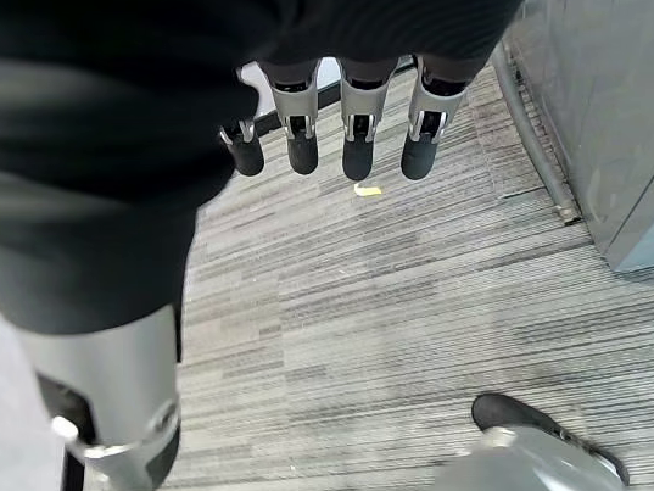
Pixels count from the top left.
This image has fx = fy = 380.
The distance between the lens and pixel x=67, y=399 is 6 centimetres.
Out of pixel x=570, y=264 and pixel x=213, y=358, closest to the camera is pixel x=570, y=264.
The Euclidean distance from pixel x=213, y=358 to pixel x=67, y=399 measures 80 centimetres.
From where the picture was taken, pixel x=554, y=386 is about 54 centimetres away.
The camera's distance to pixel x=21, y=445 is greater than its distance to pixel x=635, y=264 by 25 centimetres.
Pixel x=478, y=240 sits 64 centimetres from the camera.
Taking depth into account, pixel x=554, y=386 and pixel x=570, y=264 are 18 centimetres apart.
